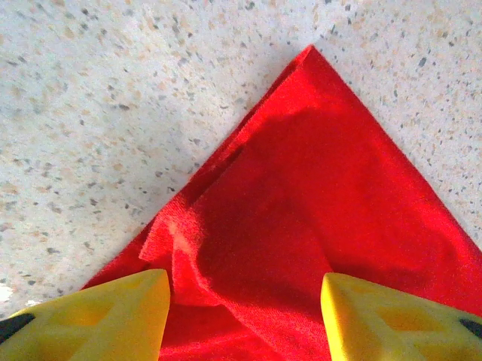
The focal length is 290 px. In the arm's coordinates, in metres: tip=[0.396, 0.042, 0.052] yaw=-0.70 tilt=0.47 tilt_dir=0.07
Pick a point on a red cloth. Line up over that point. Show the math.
Red cloth: at (309, 193)
Spot straight below the gripper: (224, 258)
Offset right in the image ≈ 0.043 m
Offset up in the image ≈ 0.022 m
Image right, in the arm's axes = (cos(yaw), sin(yaw)) = (cos(-0.70), sin(-0.70)) = (0.765, -0.644)
Image up, in the arm's axes = (-sin(yaw), cos(yaw)) = (0.644, 0.765)
Move = offset right * image right + offset up * image up = 0.043 * (0.765, -0.644) + 0.022 * (0.644, 0.765) = (0.047, -0.011) m
New position = tip + move = (0.396, 0.042) + (0.047, -0.011) = (0.443, 0.031) m
Distance to move = sqrt(0.047^2 + (-0.011)^2) = 0.048 m
Lined up already (within 0.02 m)? 0.048 >= 0.02, so no
